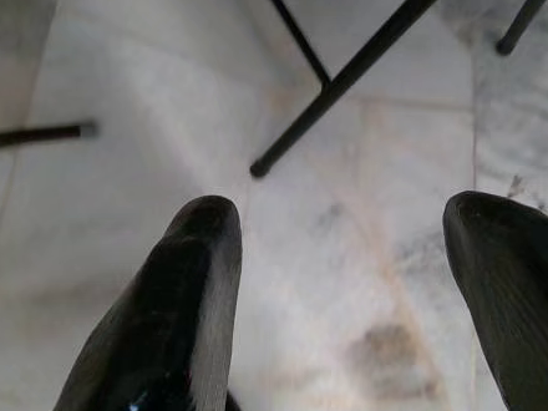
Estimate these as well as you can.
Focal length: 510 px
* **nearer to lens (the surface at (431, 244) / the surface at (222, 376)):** surface at (222, 376)
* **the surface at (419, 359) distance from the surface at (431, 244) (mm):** 155
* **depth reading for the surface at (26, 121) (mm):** 758
